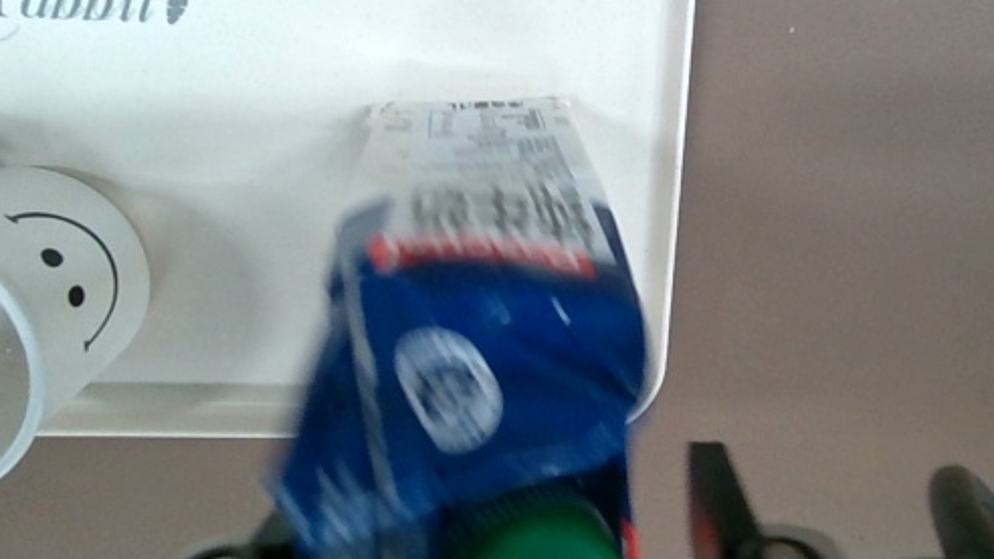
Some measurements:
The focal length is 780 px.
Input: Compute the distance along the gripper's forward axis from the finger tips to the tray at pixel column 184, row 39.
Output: Approximately 0.142m.
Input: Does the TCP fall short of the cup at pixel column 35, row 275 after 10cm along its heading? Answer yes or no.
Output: no
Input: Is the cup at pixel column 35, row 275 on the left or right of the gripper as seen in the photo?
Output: Easy: left.
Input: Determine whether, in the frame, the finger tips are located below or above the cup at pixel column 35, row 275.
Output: In the frame, the finger tips are below the cup at pixel column 35, row 275.
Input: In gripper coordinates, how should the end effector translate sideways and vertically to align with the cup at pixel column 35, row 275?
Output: Go 0.157m to the left and 0.023m up.
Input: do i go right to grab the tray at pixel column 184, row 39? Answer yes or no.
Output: no
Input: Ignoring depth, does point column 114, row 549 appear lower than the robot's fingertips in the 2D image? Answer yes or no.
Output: Yes.
